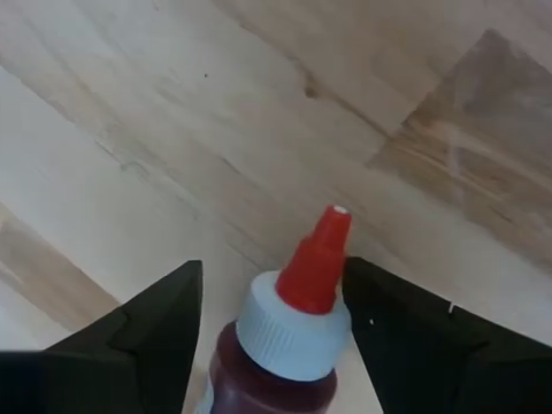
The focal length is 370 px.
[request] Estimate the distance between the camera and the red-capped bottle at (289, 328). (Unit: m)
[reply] 0.090
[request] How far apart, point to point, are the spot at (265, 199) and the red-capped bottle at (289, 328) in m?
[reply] 0.037
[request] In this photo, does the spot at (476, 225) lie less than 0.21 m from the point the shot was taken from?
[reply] yes
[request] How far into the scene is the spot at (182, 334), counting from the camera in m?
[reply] 0.079
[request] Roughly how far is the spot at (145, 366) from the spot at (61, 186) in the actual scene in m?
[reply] 0.085
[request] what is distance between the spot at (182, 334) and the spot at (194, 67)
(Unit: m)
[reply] 0.070
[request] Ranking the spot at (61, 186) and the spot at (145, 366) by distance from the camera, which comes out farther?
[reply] spot at (61, 186)
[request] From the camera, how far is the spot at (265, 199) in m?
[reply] 0.108
